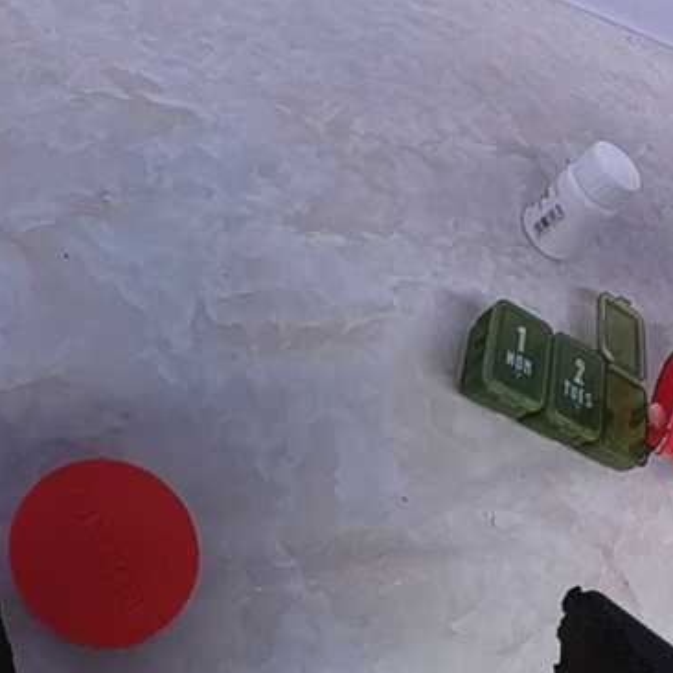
Does moving the red cap near (102, 536) rightward, as the camera sees it, eat into the gap between it and the small white bottle near (589, 195)?
Yes

If you ran a tape measure from the lens to each object, which of the small white bottle near (589, 195) or the red cap near (102, 536) would give the larger reading?
The small white bottle

Which half of the picture would contain the red cap near (102, 536), right or left, after a flip that keeps the left and right edges where they are?
Left

Does the small white bottle near (589, 195) lie within pixel columns width / 2 to width?
Yes

After a quarter turn clockwise of the image, which of the small white bottle near (589, 195) or the red cap near (102, 536) lies closer to the right edge?
The small white bottle

